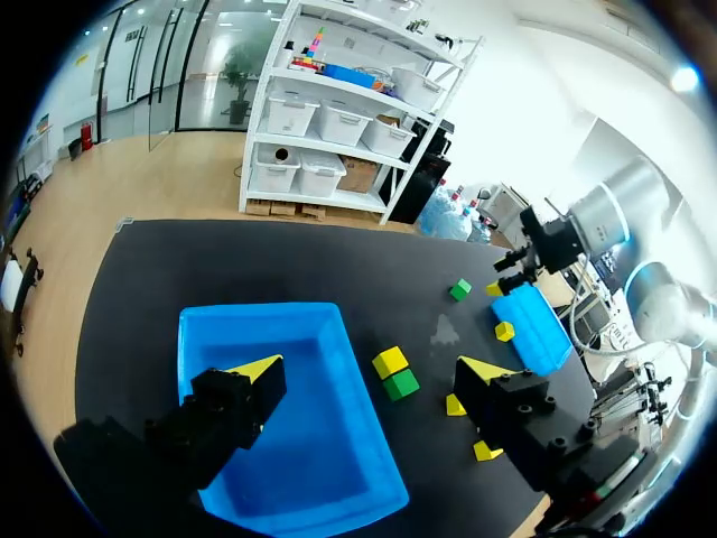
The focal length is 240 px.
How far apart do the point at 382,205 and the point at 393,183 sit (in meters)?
0.204

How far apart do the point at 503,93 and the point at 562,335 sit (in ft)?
8.439

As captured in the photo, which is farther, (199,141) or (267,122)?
(199,141)

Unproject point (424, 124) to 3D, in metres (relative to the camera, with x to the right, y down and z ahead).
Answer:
(0.408, -1.113, 1.475)

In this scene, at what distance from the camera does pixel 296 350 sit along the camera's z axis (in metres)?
0.269

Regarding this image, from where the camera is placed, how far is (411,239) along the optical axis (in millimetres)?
546

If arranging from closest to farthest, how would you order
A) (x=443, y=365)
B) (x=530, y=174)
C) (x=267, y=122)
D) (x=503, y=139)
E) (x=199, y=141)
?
(x=443, y=365), (x=267, y=122), (x=199, y=141), (x=503, y=139), (x=530, y=174)

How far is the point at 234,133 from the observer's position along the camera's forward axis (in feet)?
7.067

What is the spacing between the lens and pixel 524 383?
68 millimetres

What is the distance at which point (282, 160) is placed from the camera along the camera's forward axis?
4.088ft

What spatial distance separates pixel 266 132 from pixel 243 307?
1.303 m

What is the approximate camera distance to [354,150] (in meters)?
1.349

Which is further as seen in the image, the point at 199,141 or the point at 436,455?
the point at 199,141

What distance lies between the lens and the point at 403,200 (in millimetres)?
1861

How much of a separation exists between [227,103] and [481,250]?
10.042 feet

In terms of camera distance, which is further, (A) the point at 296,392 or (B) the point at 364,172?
(B) the point at 364,172

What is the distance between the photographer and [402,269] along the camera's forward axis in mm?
458

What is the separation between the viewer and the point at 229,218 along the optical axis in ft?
4.388

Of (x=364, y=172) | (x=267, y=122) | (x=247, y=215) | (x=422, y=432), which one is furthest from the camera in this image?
(x=364, y=172)

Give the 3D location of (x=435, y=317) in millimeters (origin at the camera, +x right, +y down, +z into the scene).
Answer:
(118, 78, 406)

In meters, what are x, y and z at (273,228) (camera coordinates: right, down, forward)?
(-0.170, -0.082, 0.392)

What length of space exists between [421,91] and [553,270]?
1.402 m

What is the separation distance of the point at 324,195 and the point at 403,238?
3.903ft
